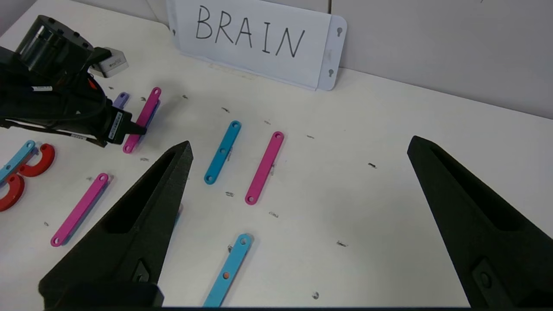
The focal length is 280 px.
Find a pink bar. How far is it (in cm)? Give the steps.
Position in the image: (277, 138)
Opposite edges: (249, 204), (280, 132)
Size in the image = √((280 − 249)² + (204 − 132)²) = 78 px
Real size ≈ 12.7 cm
Distance = focal length × real size ÷ size in the image = 280 × 12.7 ÷ 78 = 45.6 cm
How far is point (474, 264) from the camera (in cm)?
8.8
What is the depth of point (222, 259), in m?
0.399
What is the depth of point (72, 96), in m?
0.356
